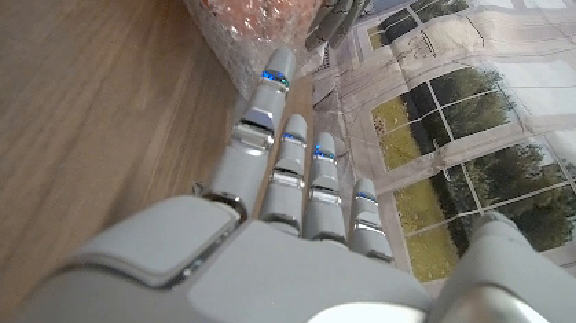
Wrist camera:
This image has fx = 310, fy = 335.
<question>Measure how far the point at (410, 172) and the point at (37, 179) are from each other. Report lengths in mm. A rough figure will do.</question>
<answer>474 mm</answer>
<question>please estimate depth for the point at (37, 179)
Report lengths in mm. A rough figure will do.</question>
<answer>150 mm</answer>
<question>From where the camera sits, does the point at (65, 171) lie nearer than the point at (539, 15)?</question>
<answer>Yes</answer>
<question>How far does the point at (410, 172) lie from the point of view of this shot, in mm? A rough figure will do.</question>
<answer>504 mm</answer>
